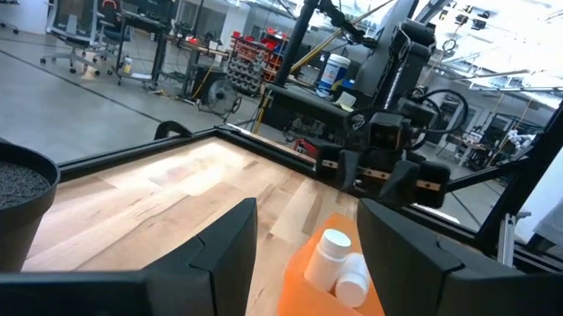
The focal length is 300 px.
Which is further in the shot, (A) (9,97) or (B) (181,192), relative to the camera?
(A) (9,97)

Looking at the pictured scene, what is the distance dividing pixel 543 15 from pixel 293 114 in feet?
15.297

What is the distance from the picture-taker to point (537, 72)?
4133mm

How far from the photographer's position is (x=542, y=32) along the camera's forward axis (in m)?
3.978

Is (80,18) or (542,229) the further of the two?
(80,18)

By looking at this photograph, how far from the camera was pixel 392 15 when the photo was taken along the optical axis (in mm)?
1038

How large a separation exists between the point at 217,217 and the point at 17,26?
640.8cm

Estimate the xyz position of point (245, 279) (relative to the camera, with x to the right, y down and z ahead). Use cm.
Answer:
(-1.1, 3.5, 8.5)

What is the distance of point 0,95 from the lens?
2.743 metres

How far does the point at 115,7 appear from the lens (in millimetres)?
4182

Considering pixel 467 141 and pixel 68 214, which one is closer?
pixel 68 214

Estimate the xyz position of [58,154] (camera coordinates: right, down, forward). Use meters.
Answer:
(-1.610, -0.023, 2.105)

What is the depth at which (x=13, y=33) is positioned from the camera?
4.800 m

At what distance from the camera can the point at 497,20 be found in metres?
4.114

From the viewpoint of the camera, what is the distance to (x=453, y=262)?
61 mm

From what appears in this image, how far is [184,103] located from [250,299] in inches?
173.46

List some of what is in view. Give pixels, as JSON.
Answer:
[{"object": "basket", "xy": [316, 292]}]

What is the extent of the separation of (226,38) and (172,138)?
443.1cm
